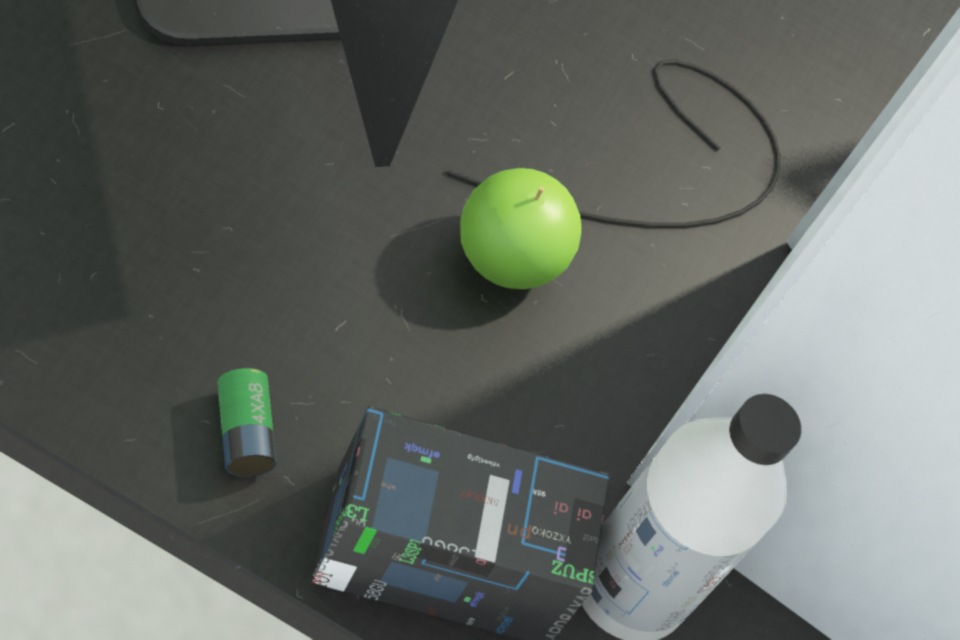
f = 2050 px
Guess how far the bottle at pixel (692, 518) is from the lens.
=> about 957mm
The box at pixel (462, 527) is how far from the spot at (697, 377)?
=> about 227mm
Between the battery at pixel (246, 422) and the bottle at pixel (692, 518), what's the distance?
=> about 238mm
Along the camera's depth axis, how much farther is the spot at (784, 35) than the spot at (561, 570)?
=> about 318mm
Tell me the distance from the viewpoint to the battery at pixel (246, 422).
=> about 1044mm
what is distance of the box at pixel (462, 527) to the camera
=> about 991mm
